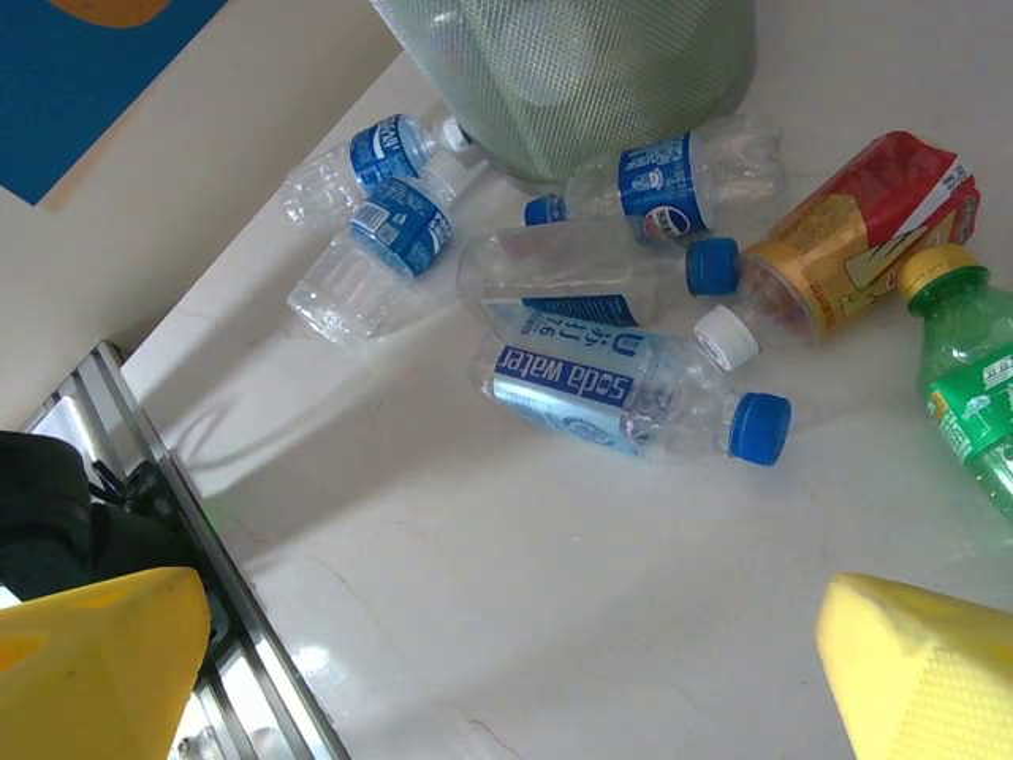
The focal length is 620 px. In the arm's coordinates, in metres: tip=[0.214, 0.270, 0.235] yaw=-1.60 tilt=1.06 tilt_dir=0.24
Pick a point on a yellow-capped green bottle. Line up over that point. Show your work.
Yellow-capped green bottle: at (974, 395)
Where the gripper would land: (722, 695)
Error right in the image ≈ 0.114 m
Error up in the image ≈ 0.096 m
Image right, in the arm's axes = (cos(yaw), sin(yaw)) = (cos(-1.60), sin(-1.60)) = (-0.029, -1.000)
Image up, in the arm's axes = (-sin(yaw), cos(yaw)) = (1.000, -0.029)
Move = error right · image right + error up · image up = 0.114 · (-0.029, -1.000) + 0.096 · (1.000, -0.029) = (0.093, -0.117) m
Target = tip + move = (0.214, 0.270) + (0.093, -0.117) = (0.307, 0.153) m
Distance to move = √(0.093² + (-0.117)²) = 0.149 m
Lined up before the move (within 0.02 m)? 0.149 ≥ 0.02, so no
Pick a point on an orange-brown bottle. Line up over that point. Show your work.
Orange-brown bottle: at (839, 228)
Where the gripper would land: (722, 695)
Error right in the image ≈ 0.090 m
Error up in the image ≈ 0.185 m
Image right, in the arm's axes = (cos(yaw), sin(yaw)) = (cos(-1.60), sin(-1.60)) = (-0.029, -1.000)
Image up, in the arm's axes = (-sin(yaw), cos(yaw)) = (1.000, -0.029)
Move = error right · image right + error up · image up = 0.090 · (-0.029, -1.000) + 0.185 · (1.000, -0.029) = (0.182, -0.095) m
Target = tip + move = (0.214, 0.270) + (0.182, -0.095) = (0.396, 0.175) m
Distance to move = √(0.182² + (-0.095)²) = 0.205 m
Lined up before the move (within 0.02 m)? 0.205 ≥ 0.02, so no
